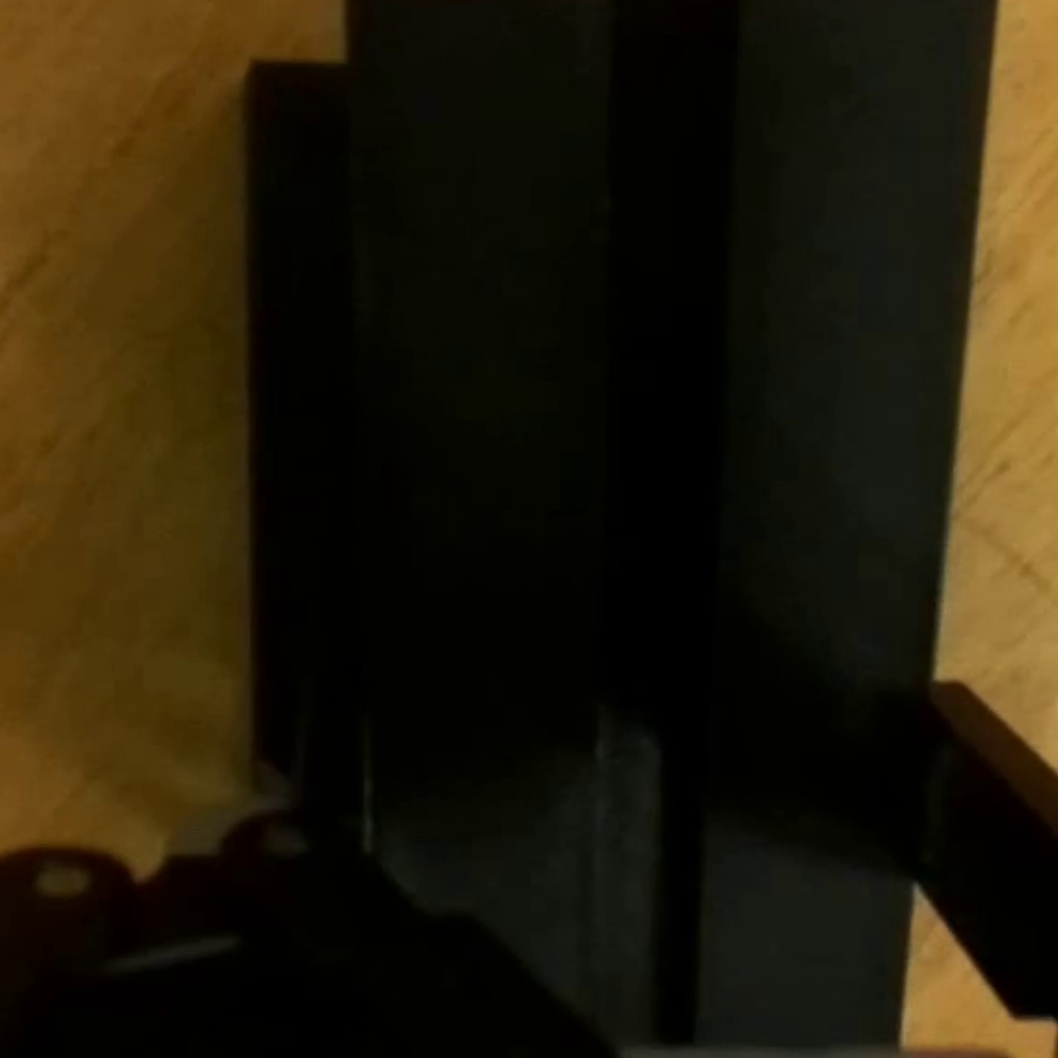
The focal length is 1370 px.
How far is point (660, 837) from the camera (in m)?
0.162
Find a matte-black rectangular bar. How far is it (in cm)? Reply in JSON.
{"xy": [867, 8], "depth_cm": 12.7}
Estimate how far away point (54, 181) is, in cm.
16.8
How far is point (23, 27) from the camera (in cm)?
16.3
